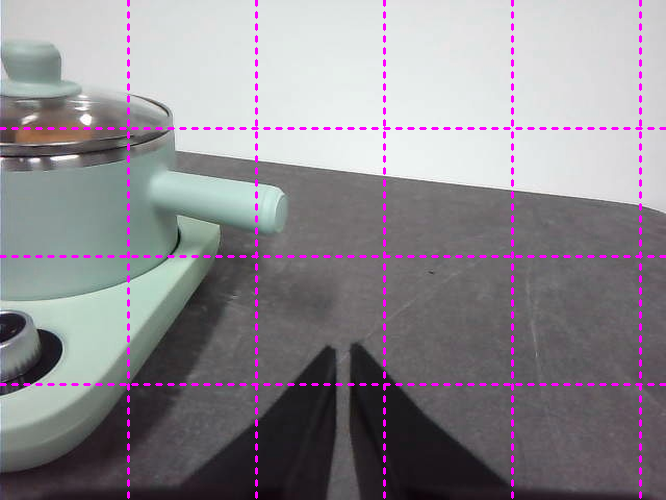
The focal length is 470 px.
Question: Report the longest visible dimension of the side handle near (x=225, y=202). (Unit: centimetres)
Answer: 8.6cm

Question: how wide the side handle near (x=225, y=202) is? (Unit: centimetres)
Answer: 2.9cm

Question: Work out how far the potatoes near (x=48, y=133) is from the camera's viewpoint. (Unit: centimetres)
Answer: 25.6cm

